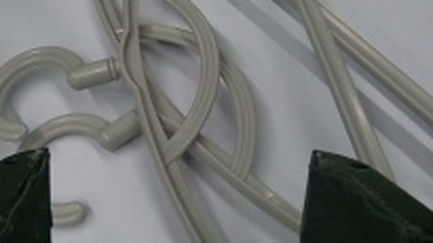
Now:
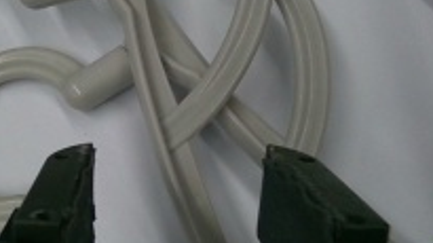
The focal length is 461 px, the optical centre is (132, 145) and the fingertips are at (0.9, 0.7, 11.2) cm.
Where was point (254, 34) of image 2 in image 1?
[211, 95]
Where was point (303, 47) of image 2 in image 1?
[239, 102]
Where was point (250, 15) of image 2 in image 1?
[207, 84]
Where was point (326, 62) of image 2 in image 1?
[253, 109]
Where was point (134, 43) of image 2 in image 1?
[140, 105]
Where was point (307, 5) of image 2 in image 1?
[239, 77]
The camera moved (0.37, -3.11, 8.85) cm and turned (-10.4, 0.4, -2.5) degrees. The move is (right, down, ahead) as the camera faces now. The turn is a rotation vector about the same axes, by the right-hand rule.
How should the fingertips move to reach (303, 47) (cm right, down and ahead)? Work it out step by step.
In image 1: (239, 102)
Lens distortion: small
With the camera's turn undone = (239, 102) rotated by (10.4, -0.4, 2.5) degrees = (243, 20)
Parallax in x = 243 - 303 = -60 px
Pixels from centre = 243 - 132 = 111 px
Depth = (focal length · move right - pixels from centre · move ahead) / parallax = (461 · 0.37 - 111 · 8.85) / (-60) = (170.57 - 982.35) / (-60) = -811.78 / (-60) = 13.5 cm
Right of the camera = (x - centre x) · depth / focal length = (303 - 132) · 13.5 / 461 = 5.0 cm
Down from the camera = (y - centre y) · depth / focal length = (47 - 145) · 13.5 / 461 = -2.9 cm
Offset = (right, down, depth) - fingertips = (5.0, -2.9, 13.5) - (0.9, 0.7, 11.2) = (4.1, -3.6, 2.3) cm
Between the fingers? no
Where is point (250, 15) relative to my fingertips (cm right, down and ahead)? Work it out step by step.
In image 1: (207, 84)
Lens distortion: small
With the camera's turn undone = (207, 84) rotated by (10.4, -0.4, 2.5) degrees = (211, -1)
Parallax in x = 211 - 250 = -39 px
Pixels from centre = 211 - 132 = 79 px
Depth = (focal length · move right - pixels from centre · move ahead) / parallax = (461 · 0.37 - 79 · 8.85) / (-39) = (170.57 - 699.15) / (-39) = -528.58 / (-39) = 13.6 cm
Right of the camera = (x - centre x) · depth / focal length = (250 - 132) · 13.6 / 461 = 3.5 cm
Down from the camera = (y - centre y) · depth / focal length = (15 - 145) · 13.6 / 461 = -3.8 cm
Offset = (right, down, depth) - fingertips = (3.5, -3.8, 13.6) - (0.9, 0.7, 11.2) = (2.6, -4.5, 2.4) cm
Between the fingers? no
